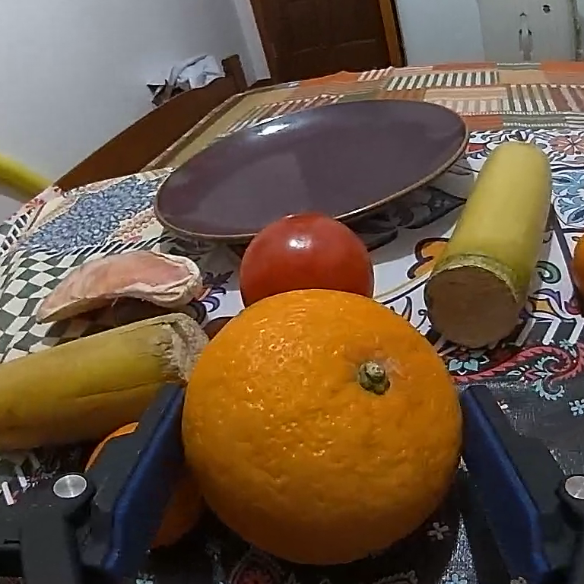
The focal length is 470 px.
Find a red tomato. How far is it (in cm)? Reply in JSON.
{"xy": [307, 249], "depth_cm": 15.5}
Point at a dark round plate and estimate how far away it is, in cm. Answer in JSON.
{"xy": [341, 159], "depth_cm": 29.8}
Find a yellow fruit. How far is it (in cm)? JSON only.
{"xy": [320, 413], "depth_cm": 8.7}
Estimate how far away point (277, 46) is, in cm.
270.4
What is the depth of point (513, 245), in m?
0.156
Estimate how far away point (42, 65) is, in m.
1.319
